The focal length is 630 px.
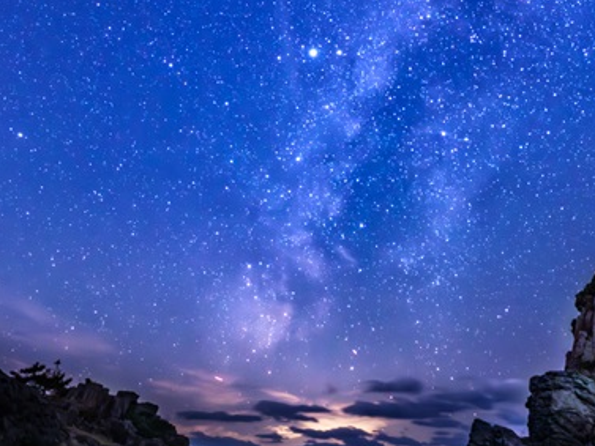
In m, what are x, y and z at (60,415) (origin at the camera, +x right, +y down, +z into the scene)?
(-10.05, 8.31, 29.77)

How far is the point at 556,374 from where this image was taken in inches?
1267

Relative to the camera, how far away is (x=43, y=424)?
26293 mm

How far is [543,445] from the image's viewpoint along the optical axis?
96.7 feet

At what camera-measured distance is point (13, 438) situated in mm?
23786

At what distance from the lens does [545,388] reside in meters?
31.4

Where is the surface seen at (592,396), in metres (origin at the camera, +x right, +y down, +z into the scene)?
(15.35, 8.96, 31.39)

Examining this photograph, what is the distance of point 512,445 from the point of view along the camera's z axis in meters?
29.2

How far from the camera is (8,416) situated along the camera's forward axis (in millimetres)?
24973

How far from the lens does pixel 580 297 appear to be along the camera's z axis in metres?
48.9

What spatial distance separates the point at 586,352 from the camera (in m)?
43.1

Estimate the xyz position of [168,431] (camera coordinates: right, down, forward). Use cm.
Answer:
(-761, 1273, 4116)
